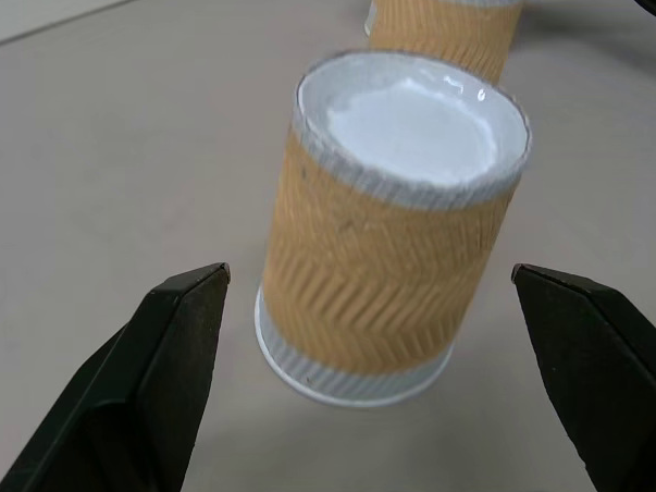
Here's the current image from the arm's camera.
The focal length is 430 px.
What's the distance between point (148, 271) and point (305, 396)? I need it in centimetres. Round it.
Estimated: 8 cm.

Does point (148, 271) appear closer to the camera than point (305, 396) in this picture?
no

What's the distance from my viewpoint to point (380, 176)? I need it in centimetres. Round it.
9 cm or so.

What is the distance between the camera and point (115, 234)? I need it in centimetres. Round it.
That's 18 cm.

